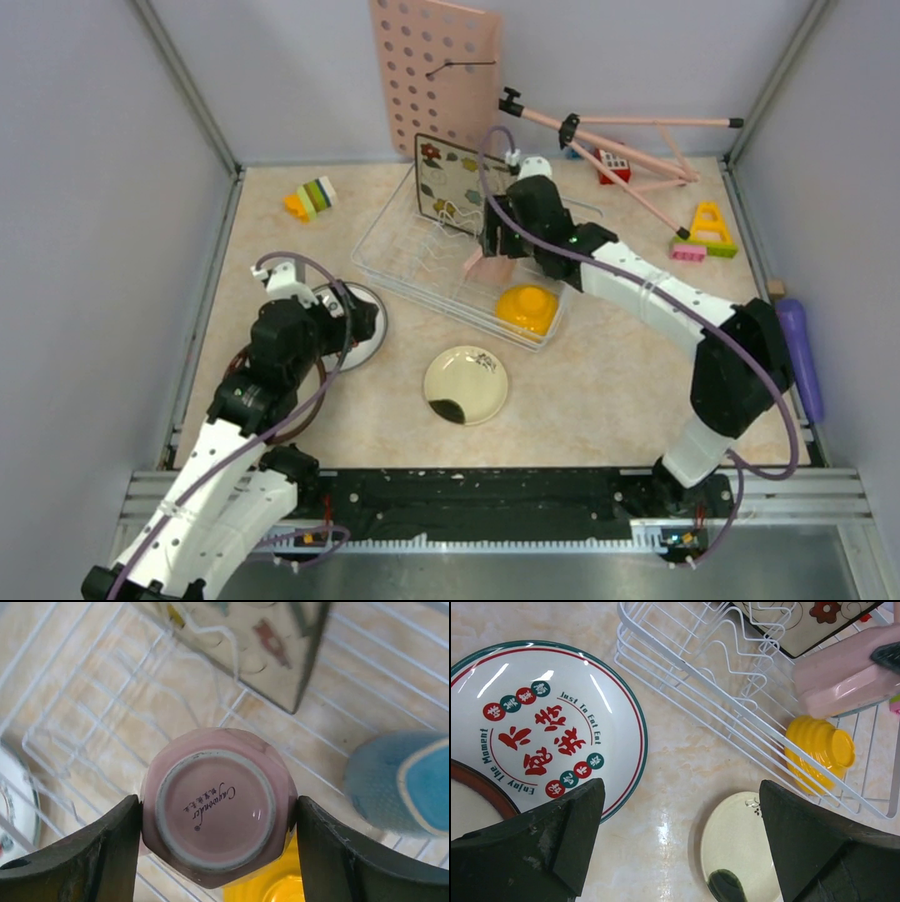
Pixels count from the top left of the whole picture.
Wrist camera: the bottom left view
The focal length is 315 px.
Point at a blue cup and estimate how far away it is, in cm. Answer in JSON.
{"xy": [431, 782], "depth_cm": 16.9}
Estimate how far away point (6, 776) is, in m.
0.366
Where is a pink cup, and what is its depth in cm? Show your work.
Pixel: (217, 801)
Edges: (142, 837), (288, 772)
Size in the image = √((288 - 142)² + (837 - 772)²) = 160 px
Physical size ≈ 6.4 cm
Distance = focal length · physical size / size in the image = 315 · 6.4 / 160 = 12.6 cm
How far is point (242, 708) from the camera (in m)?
0.326
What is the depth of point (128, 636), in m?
0.357
